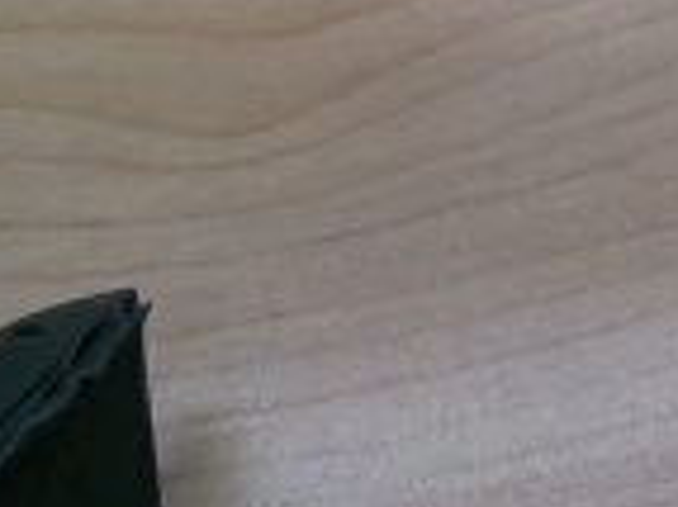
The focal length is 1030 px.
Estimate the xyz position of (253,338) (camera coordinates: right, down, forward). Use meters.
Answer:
(-0.009, 0.009, 0.114)

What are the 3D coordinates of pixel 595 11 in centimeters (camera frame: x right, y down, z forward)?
(3.3, -3.1, 13.0)

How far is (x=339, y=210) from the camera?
120 mm

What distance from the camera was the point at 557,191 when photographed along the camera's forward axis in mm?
117

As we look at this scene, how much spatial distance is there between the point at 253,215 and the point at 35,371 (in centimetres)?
4.6

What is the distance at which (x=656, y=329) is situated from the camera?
10.7 centimetres

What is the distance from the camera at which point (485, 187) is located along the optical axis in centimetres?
11.9

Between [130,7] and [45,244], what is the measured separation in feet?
0.116

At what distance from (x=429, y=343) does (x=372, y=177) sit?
0.022m

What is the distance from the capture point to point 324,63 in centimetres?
13.1

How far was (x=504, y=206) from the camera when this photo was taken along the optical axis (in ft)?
0.385

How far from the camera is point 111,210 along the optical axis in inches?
4.90

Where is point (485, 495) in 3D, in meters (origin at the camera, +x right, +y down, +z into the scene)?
(0.015, 0.024, 0.102)

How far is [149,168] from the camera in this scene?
0.416ft

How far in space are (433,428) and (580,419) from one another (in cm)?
1.5

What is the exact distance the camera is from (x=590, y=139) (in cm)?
12.0

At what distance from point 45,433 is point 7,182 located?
60mm

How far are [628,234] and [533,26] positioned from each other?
0.106 feet
